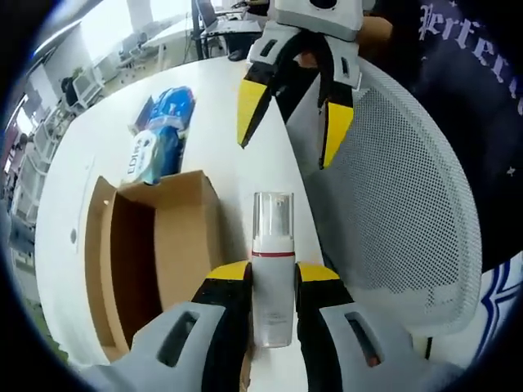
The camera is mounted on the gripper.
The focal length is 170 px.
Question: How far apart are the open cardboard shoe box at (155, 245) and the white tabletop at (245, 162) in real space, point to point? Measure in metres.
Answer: 0.22 metres

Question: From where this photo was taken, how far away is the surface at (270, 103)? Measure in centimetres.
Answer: 40 centimetres

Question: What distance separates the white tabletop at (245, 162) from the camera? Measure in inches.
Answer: 12 inches

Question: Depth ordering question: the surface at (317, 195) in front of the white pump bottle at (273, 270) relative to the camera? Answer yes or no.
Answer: no

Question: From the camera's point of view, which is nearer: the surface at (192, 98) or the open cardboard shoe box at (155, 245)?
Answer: the open cardboard shoe box at (155, 245)

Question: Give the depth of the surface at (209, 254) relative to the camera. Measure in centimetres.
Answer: 16 centimetres

